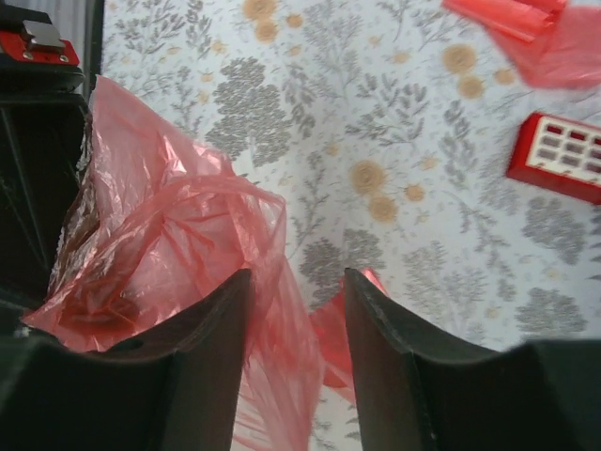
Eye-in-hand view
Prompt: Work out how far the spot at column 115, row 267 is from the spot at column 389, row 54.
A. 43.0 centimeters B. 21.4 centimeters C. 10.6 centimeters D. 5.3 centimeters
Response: A

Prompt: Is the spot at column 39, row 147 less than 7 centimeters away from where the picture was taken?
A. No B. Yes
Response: A

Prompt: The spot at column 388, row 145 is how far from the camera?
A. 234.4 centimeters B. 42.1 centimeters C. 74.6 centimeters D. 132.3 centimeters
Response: B

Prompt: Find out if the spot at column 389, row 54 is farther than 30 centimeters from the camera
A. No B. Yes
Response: B

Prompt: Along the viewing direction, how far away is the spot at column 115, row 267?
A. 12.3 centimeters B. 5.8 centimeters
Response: A

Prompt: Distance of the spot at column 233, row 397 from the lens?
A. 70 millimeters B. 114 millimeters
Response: B

